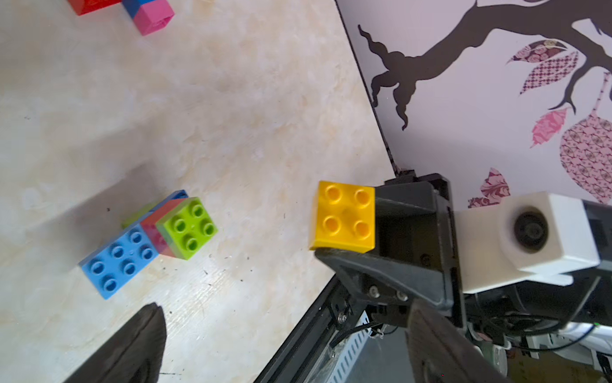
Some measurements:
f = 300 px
Depth to the point at (173, 6), please.
about 33.0 cm
The point at (359, 330) or the point at (128, 162): which one is nearer the camera?
the point at (128, 162)
Estimate the distance between the camera and the point at (256, 58).
about 42.1 cm
Which is closer: the point at (405, 1), the point at (259, 246)?
the point at (259, 246)
Is the point at (337, 161) more than 70 cm from where the picture was taken? Yes or no?
no
Not the pixel distance, the real one: how far is the point at (405, 1) from the point at (256, 58)?
about 37.8 cm
Distance of the point at (359, 330) relative to the point at (173, 6)?
about 52.3 cm
What's the straight distance from the point at (337, 161) over to the point at (128, 162)?
about 35.1 cm
